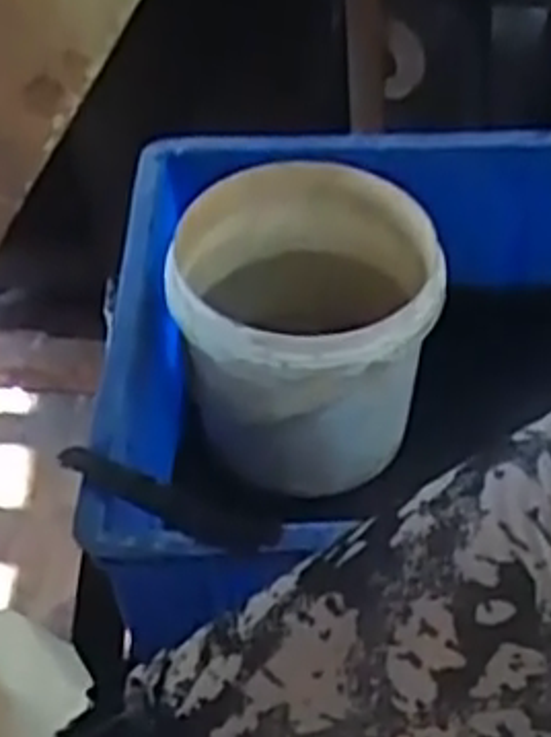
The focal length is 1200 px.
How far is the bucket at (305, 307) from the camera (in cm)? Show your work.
Edge pixels: (298, 160), (298, 497)
True span ≈ 21.3 cm
Apparent span = 497 - 160 = 337 px
Depth = focal length · true span / apparent span = 1200 · 21.3 / 337 = 75.8 cm
